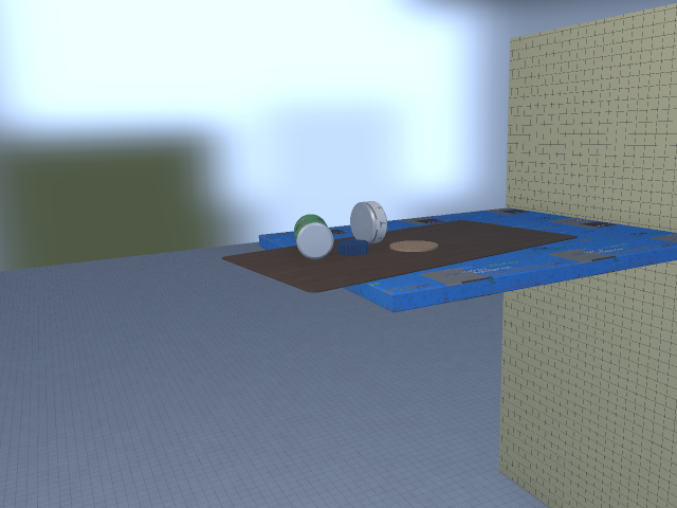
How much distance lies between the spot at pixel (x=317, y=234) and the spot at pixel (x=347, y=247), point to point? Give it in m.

0.06

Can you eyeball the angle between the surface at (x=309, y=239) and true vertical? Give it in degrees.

0

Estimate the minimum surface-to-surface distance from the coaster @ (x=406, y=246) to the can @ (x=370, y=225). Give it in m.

0.02

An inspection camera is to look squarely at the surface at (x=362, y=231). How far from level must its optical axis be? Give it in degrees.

0

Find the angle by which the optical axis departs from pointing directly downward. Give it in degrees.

78

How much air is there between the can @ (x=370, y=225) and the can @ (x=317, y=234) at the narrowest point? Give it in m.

0.06

